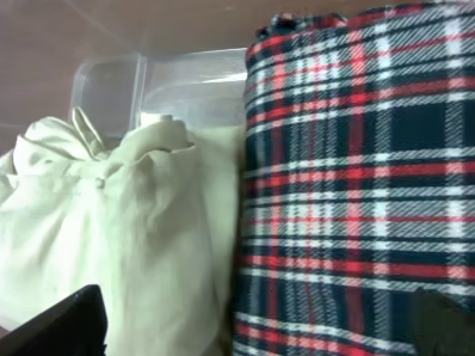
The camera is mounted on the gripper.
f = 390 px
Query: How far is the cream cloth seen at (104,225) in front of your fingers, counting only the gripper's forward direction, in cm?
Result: About 8.1 cm.
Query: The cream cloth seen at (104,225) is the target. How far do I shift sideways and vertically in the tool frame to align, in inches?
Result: You'd move 3.0 in left and 1.2 in down.
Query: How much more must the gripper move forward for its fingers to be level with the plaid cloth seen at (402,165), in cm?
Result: 7.2 cm ahead.
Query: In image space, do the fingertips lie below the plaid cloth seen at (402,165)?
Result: Yes.
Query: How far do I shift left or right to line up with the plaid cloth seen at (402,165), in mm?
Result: About 55 mm right, I think.
